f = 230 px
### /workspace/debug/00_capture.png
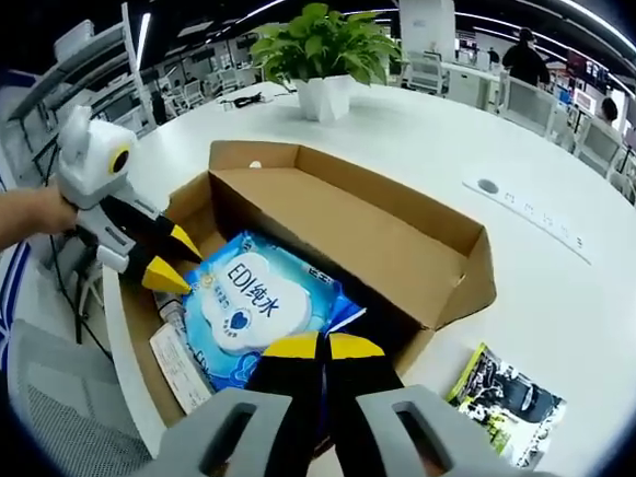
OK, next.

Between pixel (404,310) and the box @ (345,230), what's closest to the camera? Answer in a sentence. It's pixel (404,310).
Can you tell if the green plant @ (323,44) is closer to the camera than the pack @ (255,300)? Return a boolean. False
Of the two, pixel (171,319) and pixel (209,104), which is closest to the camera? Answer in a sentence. Pixel (171,319) is nearer.
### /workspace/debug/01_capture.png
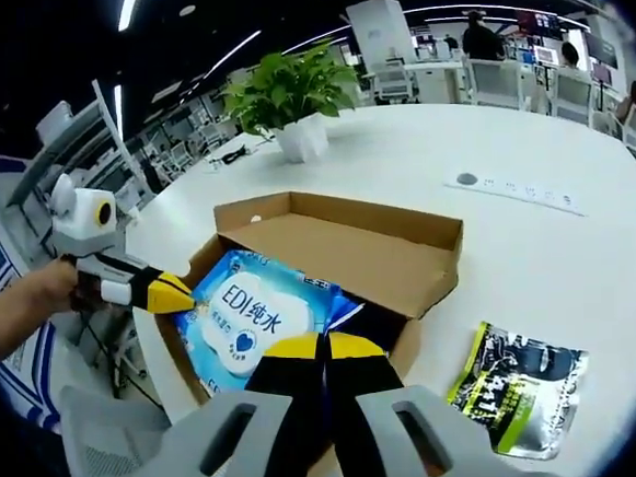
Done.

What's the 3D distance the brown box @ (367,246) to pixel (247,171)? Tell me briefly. About 26.0 in, straight-line.
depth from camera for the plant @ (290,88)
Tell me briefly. Depth: 19.5 in.
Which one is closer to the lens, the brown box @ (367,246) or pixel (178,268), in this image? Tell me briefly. The brown box @ (367,246).
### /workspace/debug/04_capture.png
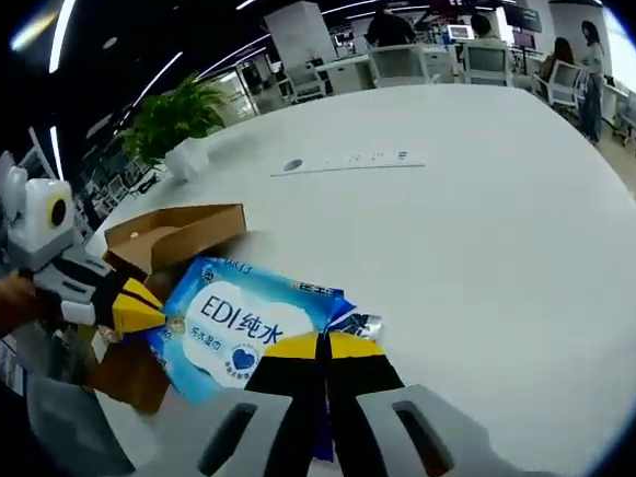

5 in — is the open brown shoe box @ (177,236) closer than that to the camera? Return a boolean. False
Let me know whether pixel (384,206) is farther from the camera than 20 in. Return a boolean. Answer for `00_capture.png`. False
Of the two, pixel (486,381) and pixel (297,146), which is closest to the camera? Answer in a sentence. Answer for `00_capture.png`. Pixel (486,381) is closest.
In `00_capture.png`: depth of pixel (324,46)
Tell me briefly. 14.4 in, roughly.
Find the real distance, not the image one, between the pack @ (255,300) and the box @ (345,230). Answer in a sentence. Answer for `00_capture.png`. My estimate is 3.7 in.
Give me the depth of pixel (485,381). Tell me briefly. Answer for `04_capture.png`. Estimated at 4.5 in.
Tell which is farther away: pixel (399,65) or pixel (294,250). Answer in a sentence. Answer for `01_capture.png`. Pixel (399,65) is farther.
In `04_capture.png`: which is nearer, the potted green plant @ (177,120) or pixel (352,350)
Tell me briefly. Going with pixel (352,350).
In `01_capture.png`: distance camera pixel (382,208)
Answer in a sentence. That's 11.8 in.
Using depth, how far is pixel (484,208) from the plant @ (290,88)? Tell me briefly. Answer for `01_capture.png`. Straight line: 20.3 in.
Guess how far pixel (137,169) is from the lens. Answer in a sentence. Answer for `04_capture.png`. Its depth is about 176.5 in.
